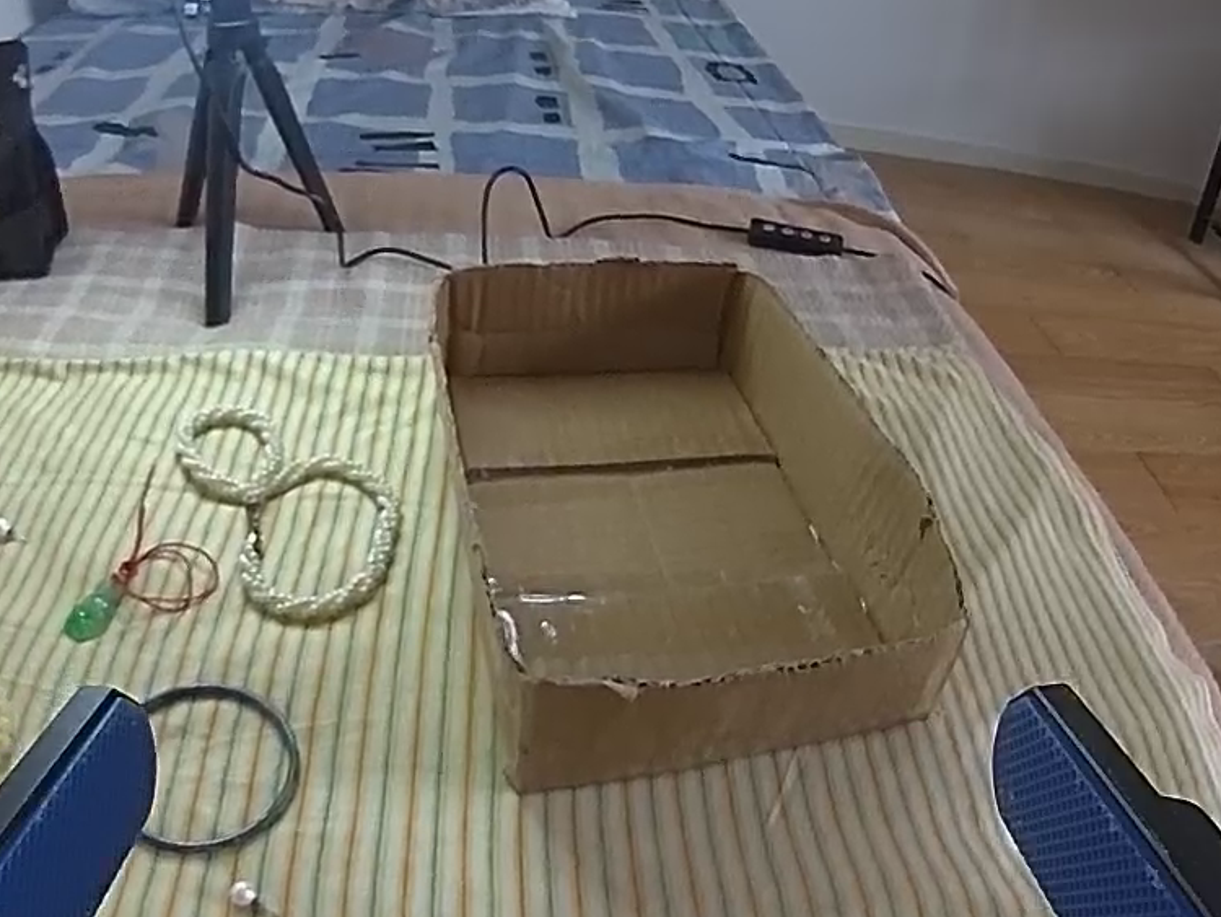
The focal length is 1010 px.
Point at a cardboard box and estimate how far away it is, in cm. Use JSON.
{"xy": [717, 565], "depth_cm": 41.9}
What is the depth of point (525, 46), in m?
1.146
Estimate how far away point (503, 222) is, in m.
0.683
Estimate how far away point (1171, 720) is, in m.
0.357
